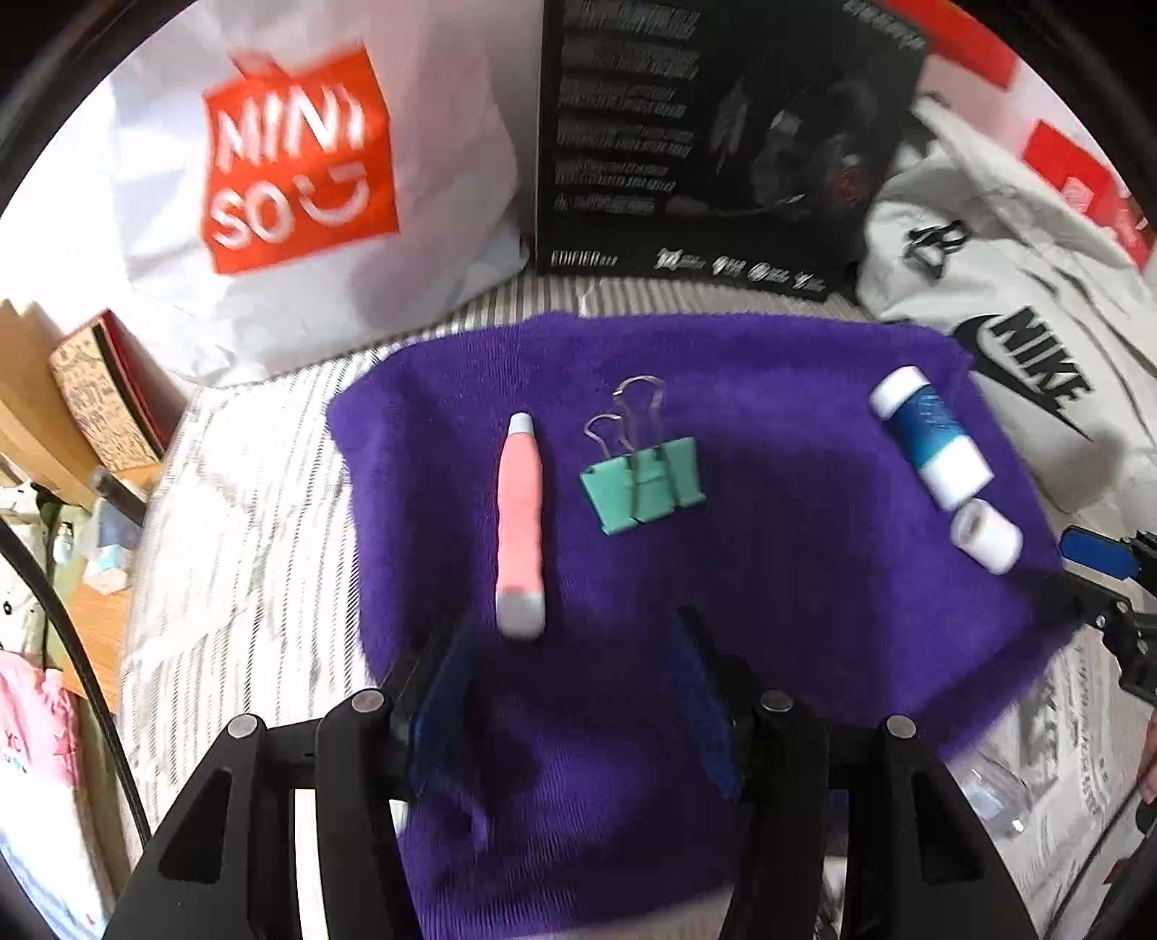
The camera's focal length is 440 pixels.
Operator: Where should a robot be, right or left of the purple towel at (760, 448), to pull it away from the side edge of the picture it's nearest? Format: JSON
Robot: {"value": "left"}
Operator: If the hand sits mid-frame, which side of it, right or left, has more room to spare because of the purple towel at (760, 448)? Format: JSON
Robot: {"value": "left"}
